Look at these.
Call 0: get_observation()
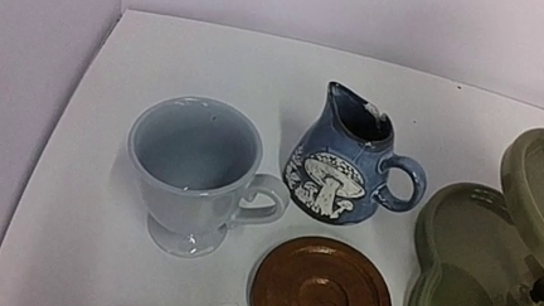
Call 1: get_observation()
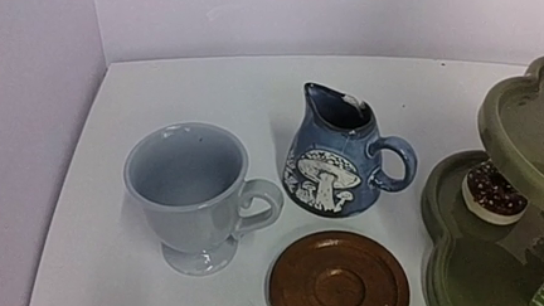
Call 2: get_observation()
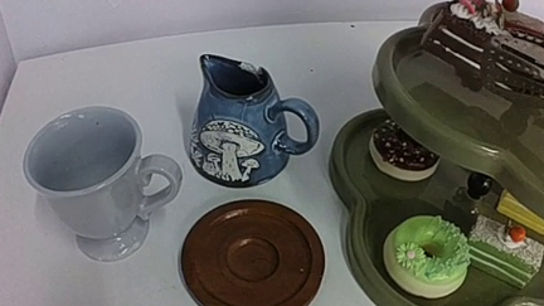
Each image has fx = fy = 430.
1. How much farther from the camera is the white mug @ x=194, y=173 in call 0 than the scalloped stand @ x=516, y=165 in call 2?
3.8 inches
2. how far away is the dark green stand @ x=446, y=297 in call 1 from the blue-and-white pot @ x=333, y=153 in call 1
5.9 inches
